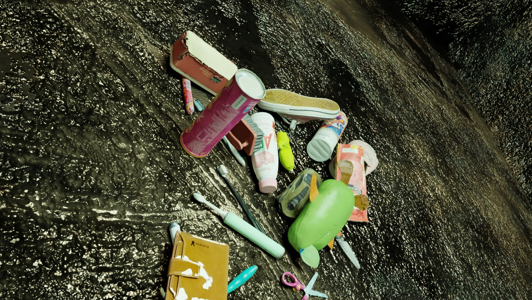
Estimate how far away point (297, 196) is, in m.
0.887
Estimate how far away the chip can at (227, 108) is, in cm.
75.9
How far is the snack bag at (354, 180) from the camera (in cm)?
104.4
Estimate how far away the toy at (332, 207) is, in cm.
86.3
